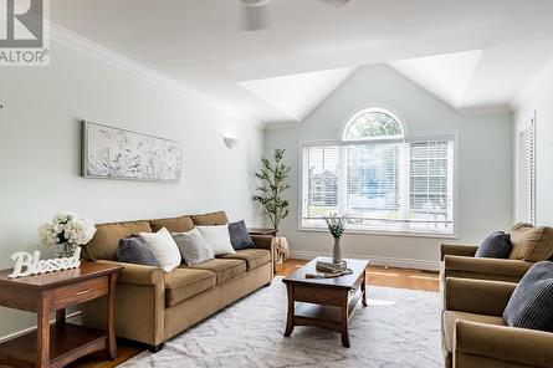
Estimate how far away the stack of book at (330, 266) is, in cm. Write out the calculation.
Opposite edges: (315, 268), (347, 267)
Actual span ≈ 31.6 cm
Span in pixels = √((347 − 315)² + (268 − 267)²) = 32 px
Focal length ≈ 340 px
Distance = focal length × actual span / span in pixels = 340 × 31.6 / 32 = 335.8 cm
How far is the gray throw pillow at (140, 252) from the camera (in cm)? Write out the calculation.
Opposite edges: (115, 257), (159, 263)
Actual span ≈ 37.4 cm
Span in pixels = √((159 − 115)² + (263 − 257)²) = 44 px
Distance = focal length × actual span / span in pixels = 340 × 37.4 / 44 = 289.0 cm
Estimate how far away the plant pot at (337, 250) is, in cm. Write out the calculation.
Opposite edges: (337, 237), (337, 263)
Actual span ≈ 27.3 cm
Span in pixels = 263 − 237 = 26 px
Distance = focal length × actual span / span in pixels = 340 × 27.3 / 26 = 357.0 cm
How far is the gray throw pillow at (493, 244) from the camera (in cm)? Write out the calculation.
Opposite edges: (476, 249), (511, 249)
Actual span ≈ 33.4 cm
Span in pixels = 511 − 476 = 35 px
Distance = focal length × actual span / span in pixels = 340 × 33.4 / 35 = 324.5 cm
